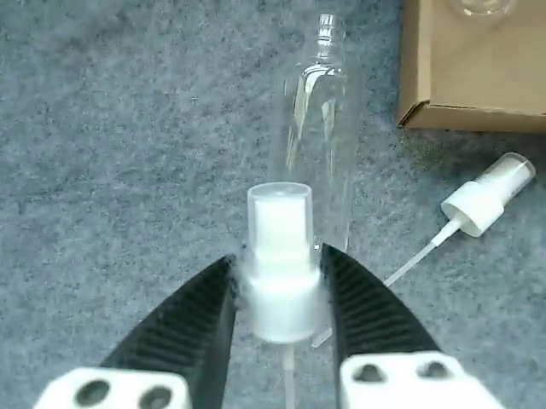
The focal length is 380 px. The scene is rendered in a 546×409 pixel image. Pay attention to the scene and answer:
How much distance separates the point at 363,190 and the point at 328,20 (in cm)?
9.3

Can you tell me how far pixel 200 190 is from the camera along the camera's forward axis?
214 mm

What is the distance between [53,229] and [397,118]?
201mm

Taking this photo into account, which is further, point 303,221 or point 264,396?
point 264,396

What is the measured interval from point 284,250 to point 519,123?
0.14 metres

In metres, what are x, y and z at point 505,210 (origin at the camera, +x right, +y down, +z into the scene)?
(0.118, 0.004, 0.196)

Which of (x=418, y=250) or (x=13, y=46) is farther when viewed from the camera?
(x=13, y=46)

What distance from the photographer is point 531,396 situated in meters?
0.19

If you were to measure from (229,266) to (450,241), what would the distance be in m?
0.13

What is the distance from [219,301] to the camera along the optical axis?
10.7cm

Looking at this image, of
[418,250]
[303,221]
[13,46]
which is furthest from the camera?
[13,46]

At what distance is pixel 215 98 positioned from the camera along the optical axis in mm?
214

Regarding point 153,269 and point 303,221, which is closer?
point 303,221

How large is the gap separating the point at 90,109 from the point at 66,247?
80mm

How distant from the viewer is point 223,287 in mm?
114

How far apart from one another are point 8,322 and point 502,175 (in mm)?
278

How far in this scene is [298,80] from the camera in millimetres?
210

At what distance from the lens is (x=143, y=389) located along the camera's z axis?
2.87 inches

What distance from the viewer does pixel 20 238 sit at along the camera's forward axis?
0.23m

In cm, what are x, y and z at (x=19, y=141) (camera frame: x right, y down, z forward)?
(-14.8, -3.7, 22.6)

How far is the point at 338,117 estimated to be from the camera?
0.21m

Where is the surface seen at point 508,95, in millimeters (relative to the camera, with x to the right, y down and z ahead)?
(119, -55, 196)

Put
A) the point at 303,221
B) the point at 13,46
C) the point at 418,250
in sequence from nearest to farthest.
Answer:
the point at 303,221
the point at 418,250
the point at 13,46
